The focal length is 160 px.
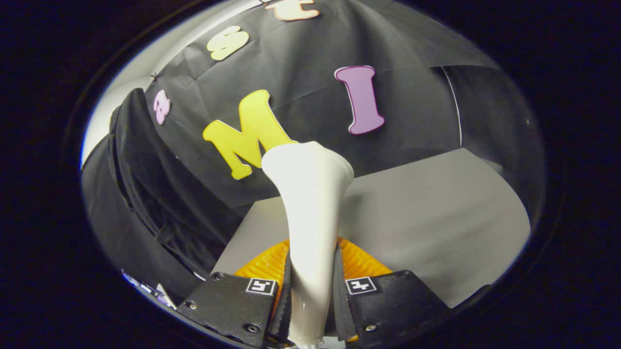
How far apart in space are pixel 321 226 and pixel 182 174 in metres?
0.289

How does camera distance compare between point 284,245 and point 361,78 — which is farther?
point 361,78

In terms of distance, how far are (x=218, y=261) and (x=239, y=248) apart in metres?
0.072

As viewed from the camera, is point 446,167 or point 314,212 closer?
point 314,212

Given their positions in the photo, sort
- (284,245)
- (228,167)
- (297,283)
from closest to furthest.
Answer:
(297,283) < (284,245) < (228,167)

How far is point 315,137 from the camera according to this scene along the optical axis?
0.600m

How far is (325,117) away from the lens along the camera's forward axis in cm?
55.2

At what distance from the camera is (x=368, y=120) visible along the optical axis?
0.557 meters

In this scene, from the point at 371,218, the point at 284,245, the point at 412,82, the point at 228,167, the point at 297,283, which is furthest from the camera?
the point at 228,167

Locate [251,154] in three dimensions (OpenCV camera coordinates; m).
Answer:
(-0.275, -0.110, 0.635)

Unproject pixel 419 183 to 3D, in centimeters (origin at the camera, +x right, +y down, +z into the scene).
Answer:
(15.3, 1.2, 19.2)

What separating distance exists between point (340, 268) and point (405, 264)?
0.075m

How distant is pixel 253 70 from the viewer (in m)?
0.427

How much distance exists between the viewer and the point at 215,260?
0.246m

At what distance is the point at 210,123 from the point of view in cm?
54.7

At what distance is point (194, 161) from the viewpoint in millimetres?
668

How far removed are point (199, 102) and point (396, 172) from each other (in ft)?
2.671

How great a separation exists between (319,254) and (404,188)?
166mm

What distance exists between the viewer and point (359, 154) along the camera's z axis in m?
0.650

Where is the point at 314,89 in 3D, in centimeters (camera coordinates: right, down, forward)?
(-0.3, -36.4, 48.2)

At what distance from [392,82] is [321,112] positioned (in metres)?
0.325

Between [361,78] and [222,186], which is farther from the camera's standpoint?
[222,186]

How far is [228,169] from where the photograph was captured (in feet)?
2.251
